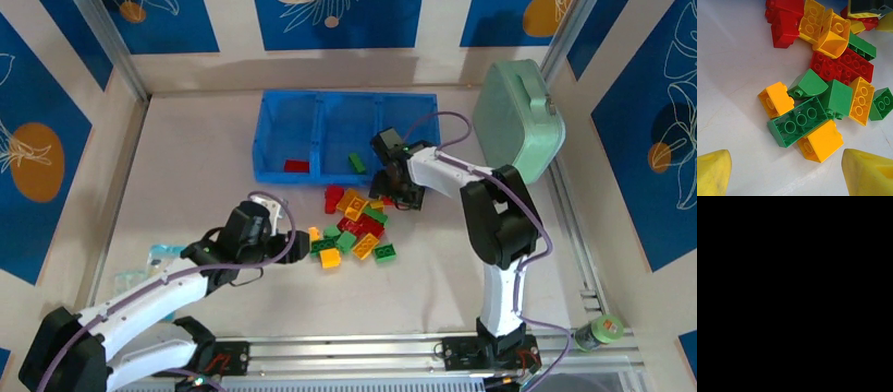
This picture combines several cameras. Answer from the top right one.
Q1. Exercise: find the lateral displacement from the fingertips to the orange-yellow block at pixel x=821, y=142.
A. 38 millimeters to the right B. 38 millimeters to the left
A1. A.

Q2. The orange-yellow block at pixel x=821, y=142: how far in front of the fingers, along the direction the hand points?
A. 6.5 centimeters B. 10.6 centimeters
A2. A.

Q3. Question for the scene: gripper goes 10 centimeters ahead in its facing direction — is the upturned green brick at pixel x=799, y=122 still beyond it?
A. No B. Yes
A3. A.

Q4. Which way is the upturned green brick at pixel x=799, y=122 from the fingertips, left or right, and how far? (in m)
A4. 0.016 meters to the right.

